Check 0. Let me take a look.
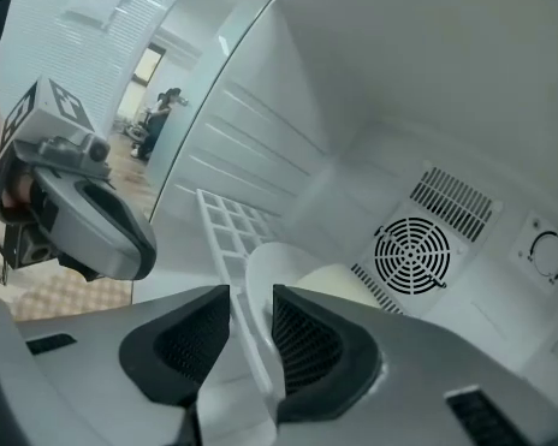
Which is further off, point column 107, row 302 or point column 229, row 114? Checking point column 107, row 302 against point column 229, row 114, the farther from the camera turns out to be point column 107, row 302.
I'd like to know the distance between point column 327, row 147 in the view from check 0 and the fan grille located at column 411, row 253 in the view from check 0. The 3D distance between point column 327, row 147 in the view from check 0 and the fan grille located at column 411, row 253 in the view from check 0 comes to 18 cm.
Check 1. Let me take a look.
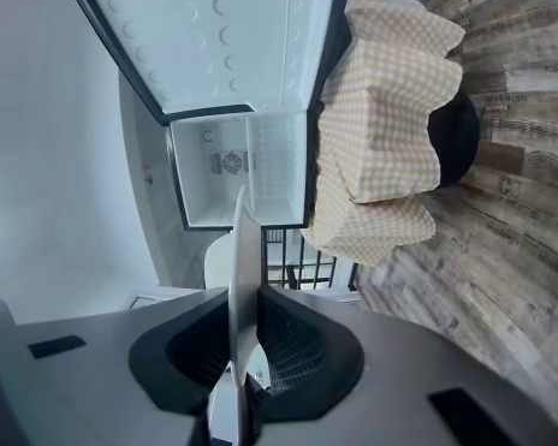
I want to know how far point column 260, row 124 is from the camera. The range from the camera to point column 260, row 124 is 66 cm.
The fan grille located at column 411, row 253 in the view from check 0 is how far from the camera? The fan grille located at column 411, row 253 in the view from check 0 has a depth from the camera of 18 cm.
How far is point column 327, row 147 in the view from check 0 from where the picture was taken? The camera is separated from point column 327, row 147 in the view from check 0 by 26 cm.
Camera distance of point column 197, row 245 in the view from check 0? The estimated depth of point column 197, row 245 in the view from check 0 from the camera is 26 cm.
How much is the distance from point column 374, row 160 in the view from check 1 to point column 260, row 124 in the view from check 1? The 3D distance between point column 374, row 160 in the view from check 1 and point column 260, row 124 in the view from check 1 comes to 51 cm.
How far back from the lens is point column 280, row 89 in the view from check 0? From the lens, point column 280, row 89 in the view from check 0 is about 18 cm away.
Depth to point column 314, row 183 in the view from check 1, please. The camera depth at point column 314, row 183 in the view from check 1 is 60 cm.
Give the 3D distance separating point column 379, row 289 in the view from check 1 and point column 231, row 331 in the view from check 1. The vector from point column 379, row 289 in the view from check 1 to point column 231, row 331 in the view from check 1 has a length of 174 cm.
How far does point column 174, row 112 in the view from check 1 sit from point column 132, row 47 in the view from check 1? The real-world distance between point column 132, row 47 in the view from check 1 and point column 174, row 112 in the view from check 1 is approximately 20 cm.
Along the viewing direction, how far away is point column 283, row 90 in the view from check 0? Point column 283, row 90 in the view from check 0 sits 18 cm from the camera.
